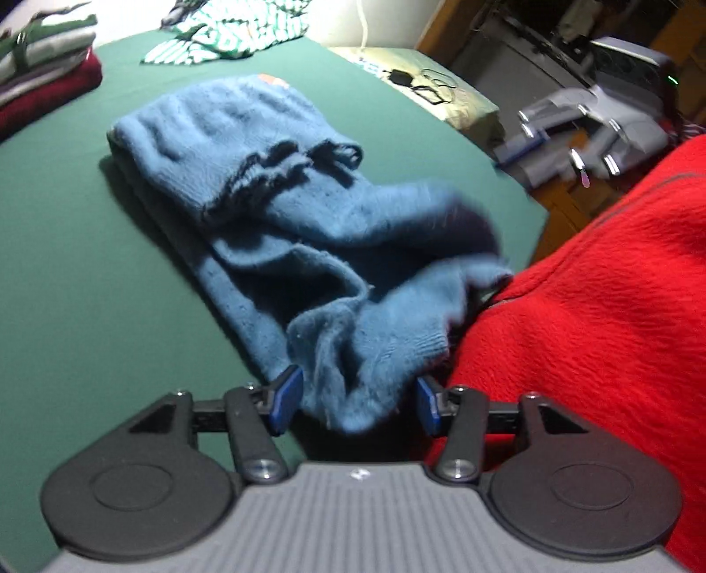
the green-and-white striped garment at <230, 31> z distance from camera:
378 mm
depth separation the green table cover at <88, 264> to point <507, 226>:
212 mm
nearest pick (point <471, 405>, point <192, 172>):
point <471, 405>
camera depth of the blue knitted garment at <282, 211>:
208 mm
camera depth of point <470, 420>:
80 mm
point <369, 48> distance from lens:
956 mm
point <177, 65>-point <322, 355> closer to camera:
point <322, 355>
